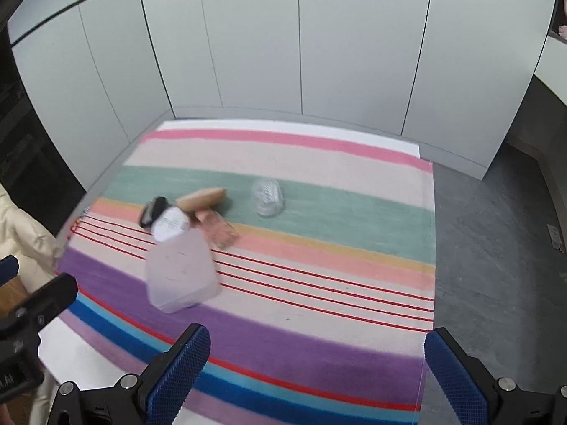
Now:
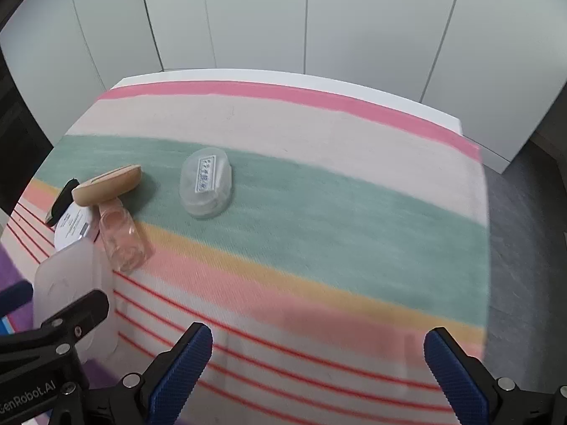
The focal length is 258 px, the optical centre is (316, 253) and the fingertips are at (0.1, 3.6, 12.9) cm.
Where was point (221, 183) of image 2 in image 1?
[278, 197]
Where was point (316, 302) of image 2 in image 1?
[337, 253]
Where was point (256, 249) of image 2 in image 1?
[302, 231]
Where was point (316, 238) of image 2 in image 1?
[334, 223]
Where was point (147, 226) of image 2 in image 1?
[232, 223]
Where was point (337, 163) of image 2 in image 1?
[342, 184]
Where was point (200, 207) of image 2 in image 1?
[267, 211]
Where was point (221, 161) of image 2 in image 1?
[275, 185]
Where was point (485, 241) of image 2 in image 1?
[432, 219]
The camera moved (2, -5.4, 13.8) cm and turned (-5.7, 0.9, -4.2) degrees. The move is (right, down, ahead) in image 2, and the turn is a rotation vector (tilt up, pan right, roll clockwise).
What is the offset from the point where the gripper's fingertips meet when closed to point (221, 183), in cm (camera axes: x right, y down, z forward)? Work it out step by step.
In image 1: (278, 197)
Lens distortion: too large to triangulate
Depth by eye ≈ 16.2 cm
Right of the camera ≈ -6.4 cm
Down from the camera ≈ -4.7 cm
Offset = (right, down, depth) - fingertips = (-6.4, -4.7, 16.2) - (0.1, 3.6, 12.9) = (-6.5, -8.3, 3.3) cm
Between the fingers? no
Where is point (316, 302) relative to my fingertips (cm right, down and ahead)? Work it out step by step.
In image 1: (337, 253)
Lens distortion: small
Corrected for the turn = (337, 253) rotated by (5.7, -0.9, 4.2) degrees = (334, 229)
Shift in y = 229 - 302 = -73 px
Pixels from centre = 229 - 253 = -24 px
Depth = (focal length · move down - pixels from centre · move ahead) / shift = (258 · (-5.4) - (-24) · 13.8) / (-73) = (-1393.2 - (-331.2)) / (-73) = -1062 / (-73) = 14.5 cm
Right of the camera = (x - centre x) · depth / focal length = (316 - 316) · 14.5 / 258 = 0.0 cm
Down from the camera = (y - centre y) · depth / focal length = (302 - 253) · 14.5 / 258 = 2.8 cm
Offset = (right, down, depth) - fingertips = (0.0, 2.8, 14.5) - (0.1, 3.6, 12.9) = (-0.1, -0.8, 1.6) cm
Between the fingers? no
